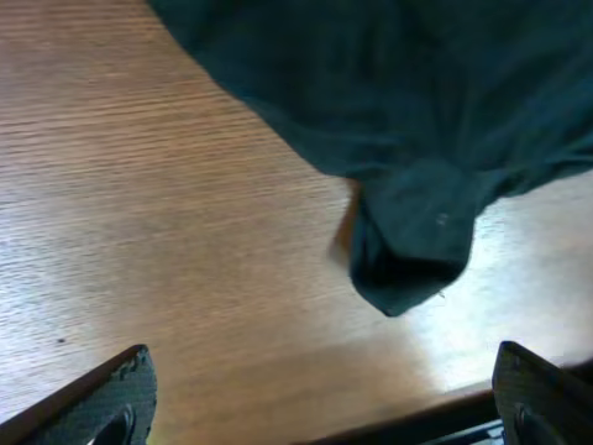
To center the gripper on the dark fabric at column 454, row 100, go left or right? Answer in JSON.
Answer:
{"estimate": "right"}
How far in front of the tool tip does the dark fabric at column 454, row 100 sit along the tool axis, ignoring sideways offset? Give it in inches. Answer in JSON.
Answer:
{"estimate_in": 4.2}
